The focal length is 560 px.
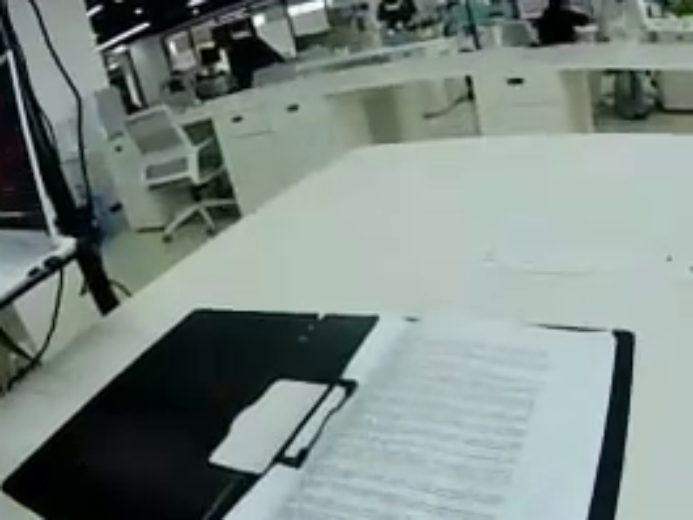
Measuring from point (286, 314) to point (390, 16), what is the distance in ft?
18.25

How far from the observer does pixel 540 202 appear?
72.8 cm

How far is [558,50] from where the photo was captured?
2.73 metres

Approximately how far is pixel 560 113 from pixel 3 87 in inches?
86.55

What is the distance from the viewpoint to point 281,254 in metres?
0.76

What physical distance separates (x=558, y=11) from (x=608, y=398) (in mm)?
4616

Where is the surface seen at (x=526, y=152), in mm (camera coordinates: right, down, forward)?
(328, -202, 965)

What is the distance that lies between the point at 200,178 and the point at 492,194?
2.75 meters

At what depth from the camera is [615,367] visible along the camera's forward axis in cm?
38.3

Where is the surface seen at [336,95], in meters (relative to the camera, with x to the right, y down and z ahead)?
(-0.048, -0.875, 2.845)

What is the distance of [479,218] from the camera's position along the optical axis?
72.0 cm

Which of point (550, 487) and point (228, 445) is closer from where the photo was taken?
point (550, 487)

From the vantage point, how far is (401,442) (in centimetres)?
35.5

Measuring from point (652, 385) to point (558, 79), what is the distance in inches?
84.11

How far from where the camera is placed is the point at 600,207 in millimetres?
670

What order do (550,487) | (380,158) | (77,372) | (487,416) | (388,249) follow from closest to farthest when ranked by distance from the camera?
(550,487) → (487,416) → (77,372) → (388,249) → (380,158)

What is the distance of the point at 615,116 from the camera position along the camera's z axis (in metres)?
4.14

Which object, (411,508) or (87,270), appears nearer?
(411,508)

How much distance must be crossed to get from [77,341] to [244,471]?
0.41 m

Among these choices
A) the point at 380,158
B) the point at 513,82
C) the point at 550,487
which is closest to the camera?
the point at 550,487

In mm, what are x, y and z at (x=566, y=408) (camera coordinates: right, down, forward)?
(152, 98, 350)

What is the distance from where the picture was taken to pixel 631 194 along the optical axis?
0.69 metres

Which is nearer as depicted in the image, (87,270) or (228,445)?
(228,445)
